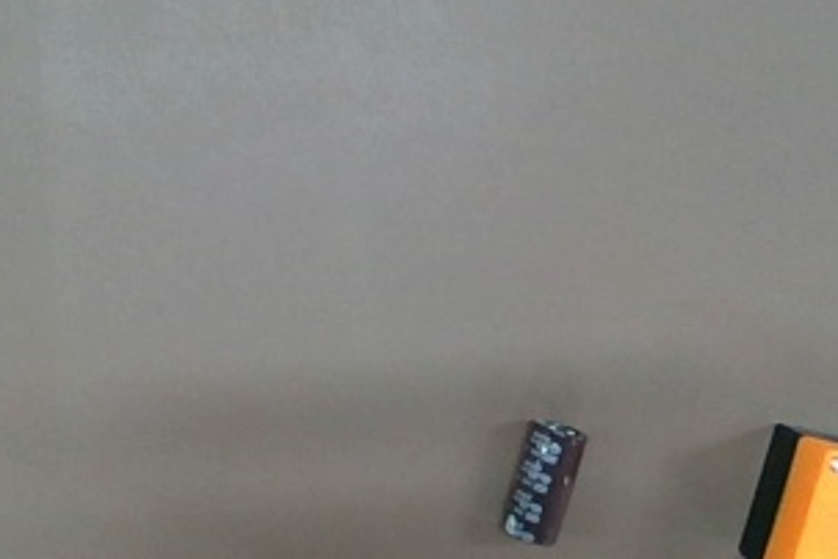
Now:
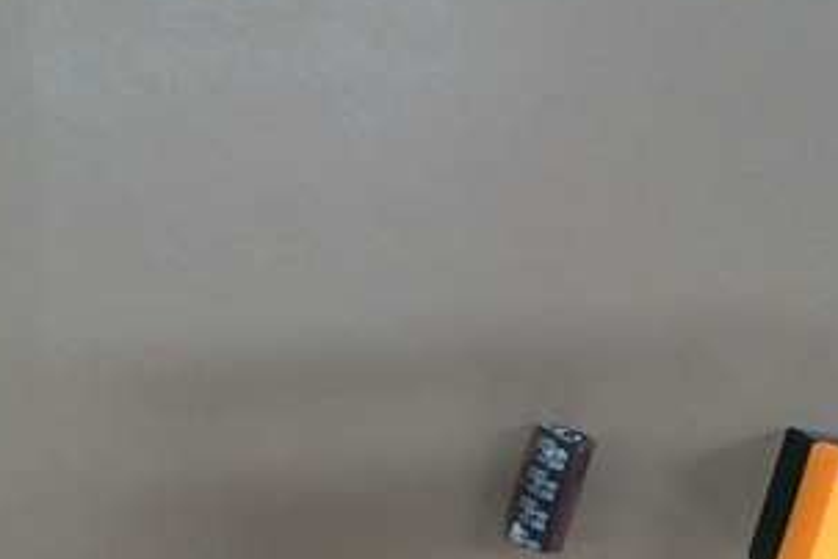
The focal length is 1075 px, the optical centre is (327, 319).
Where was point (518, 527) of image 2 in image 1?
[513, 519]
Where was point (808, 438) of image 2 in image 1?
[795, 433]
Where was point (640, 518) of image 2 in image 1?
[632, 513]
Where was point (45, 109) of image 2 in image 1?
[56, 114]
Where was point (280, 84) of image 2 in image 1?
[282, 90]
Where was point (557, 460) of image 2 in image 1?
[550, 454]
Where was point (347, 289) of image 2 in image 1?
[346, 288]
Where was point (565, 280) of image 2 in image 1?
[558, 280]
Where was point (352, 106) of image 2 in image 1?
[351, 112]
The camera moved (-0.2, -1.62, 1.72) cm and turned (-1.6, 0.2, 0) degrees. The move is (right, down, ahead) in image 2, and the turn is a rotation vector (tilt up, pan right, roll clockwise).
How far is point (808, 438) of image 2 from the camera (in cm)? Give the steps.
Same point in image 1: (795, 433)
Lens distortion: small
Without the rotation = (795, 433) rotated by (1.6, -0.2, 0) degrees = (789, 403)
Shift in y = 403 - 438 = -35 px
Pixels from centre = 403 - 319 = 84 px
Depth = (focal length * move down - pixels from centre * move ahead) / shift = (1075 * (-1.62) - 84 * 1.72) / (-35) = (-1741.5 - 144.48) / (-35) = -1885.98 / (-35) = 53.9 cm
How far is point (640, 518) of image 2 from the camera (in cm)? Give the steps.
Same point in image 1: (632, 513)
Lens distortion: small
Without the rotation = (632, 513) rotated by (1.6, -0.2, 0) degrees = (627, 482)
Shift in y = 482 - 518 = -36 px
Pixels from centre = 482 - 319 = 163 px
Depth = (focal length * move down - pixels from centre * move ahead) / shift = (1075 * (-1.62) - 163 * 1.72) / (-36) = (-1741.5 - 280.36) / (-36) = -2021.86 / (-36) = 56.2 cm
